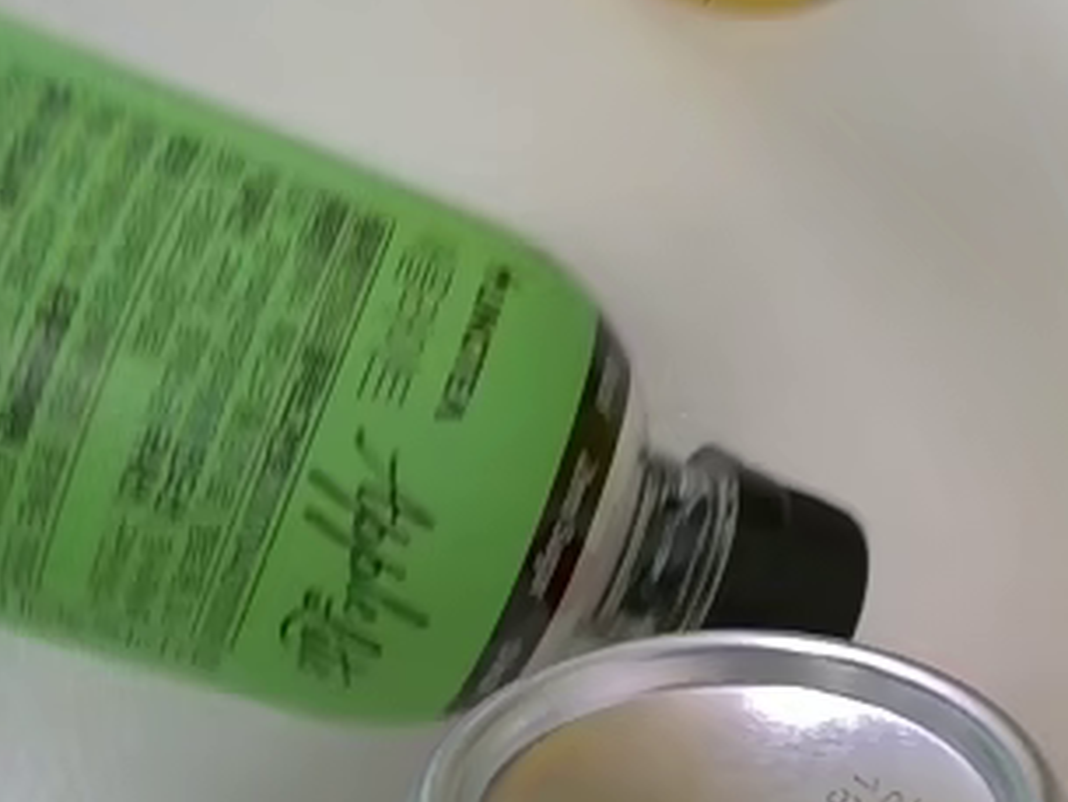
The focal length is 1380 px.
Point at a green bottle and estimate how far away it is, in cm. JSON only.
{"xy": [120, 365], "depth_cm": 12.8}
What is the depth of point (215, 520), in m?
0.133
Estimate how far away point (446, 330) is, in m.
0.141
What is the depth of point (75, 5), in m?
0.188
